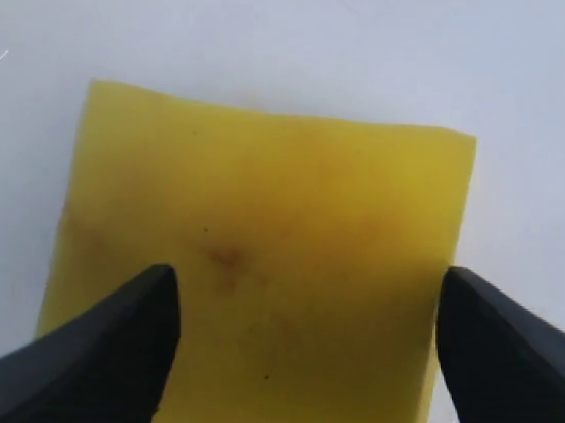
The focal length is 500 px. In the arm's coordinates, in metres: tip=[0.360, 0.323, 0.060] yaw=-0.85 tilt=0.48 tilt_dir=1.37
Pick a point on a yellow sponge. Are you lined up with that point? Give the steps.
Yellow sponge: pixel (272, 198)
Spot straight below the gripper: (319, 319)
Offset right in the image: about -0.014 m
Offset up in the image: about 0.031 m
Image right, in the arm's axes = (cos(yaw), sin(yaw)) = (cos(-0.85), sin(-0.85)) = (0.660, -0.751)
Image up, in the arm's axes = (-sin(yaw), cos(yaw)) = (0.751, 0.660)
Move = offset right * image right + offset up * image up = -0.014 * (0.660, -0.751) + 0.031 * (0.751, 0.660) = (0.014, 0.031) m
New position = tip + move = (0.360, 0.323) + (0.014, 0.031) = (0.374, 0.354) m
Distance to move = sqrt(0.014^2 + 0.031^2) = 0.034 m
Lined up (within 0.02 m)? 0.034 >= 0.02, so no
